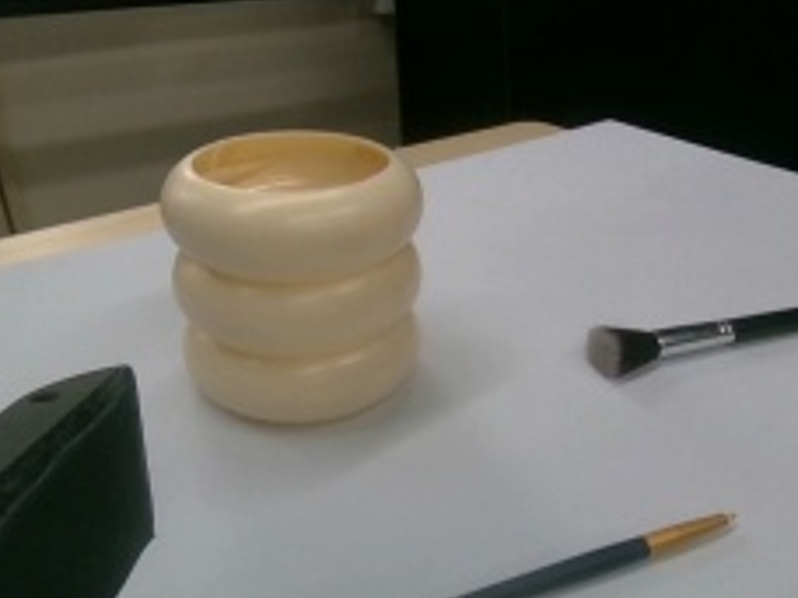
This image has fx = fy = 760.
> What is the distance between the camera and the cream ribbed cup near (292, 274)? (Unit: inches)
10.8 in
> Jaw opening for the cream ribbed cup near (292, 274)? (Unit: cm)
9.6 cm
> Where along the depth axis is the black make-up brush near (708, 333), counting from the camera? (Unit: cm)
36.8 cm
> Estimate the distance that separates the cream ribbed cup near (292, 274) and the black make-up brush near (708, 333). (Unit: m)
0.208 m
